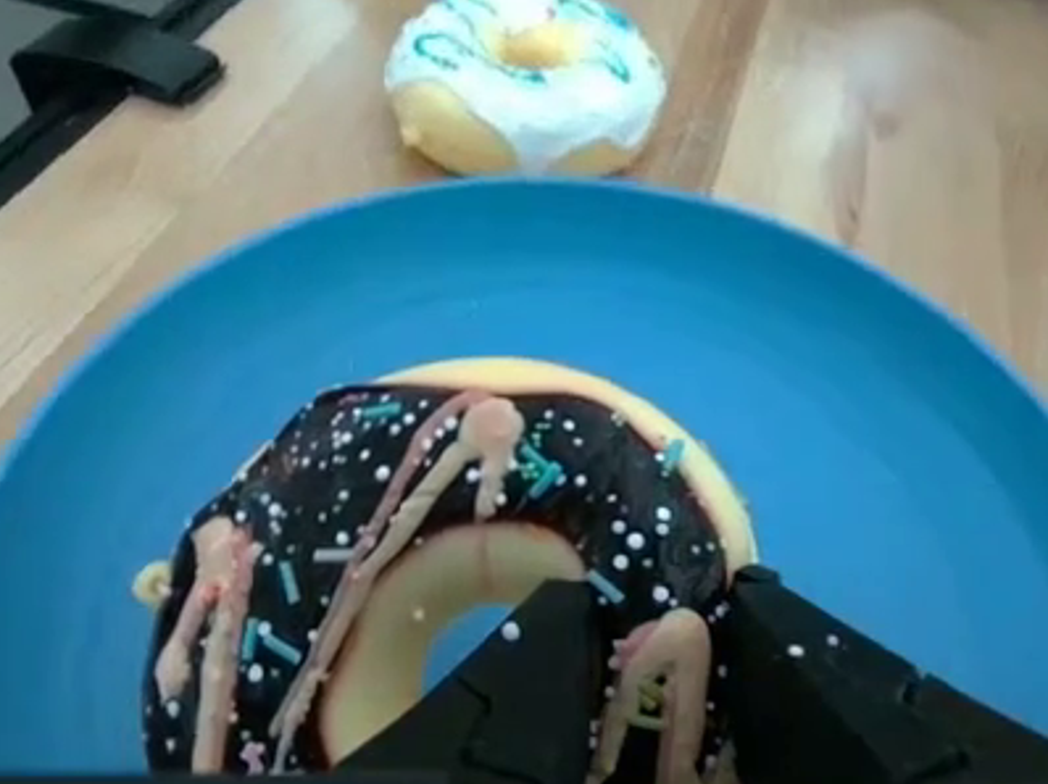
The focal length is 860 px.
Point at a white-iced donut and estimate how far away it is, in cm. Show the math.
Pixel: (525, 69)
Edges: (385, 76), (664, 82)
Size in the image = sqrt((664 - 385)^2 + (82 - 76)^2) = 279 px
Actual size: about 8.2 cm
Depth = focal length * actual size / size in the image = 860 * 8.2 / 279 = 25.3 cm
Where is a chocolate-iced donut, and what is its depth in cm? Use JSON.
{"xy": [472, 477], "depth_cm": 9.8}
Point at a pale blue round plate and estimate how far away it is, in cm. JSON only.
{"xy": [941, 516], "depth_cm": 16.9}
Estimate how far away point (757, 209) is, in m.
0.26
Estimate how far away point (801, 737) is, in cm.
7.8
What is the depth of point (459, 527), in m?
0.10
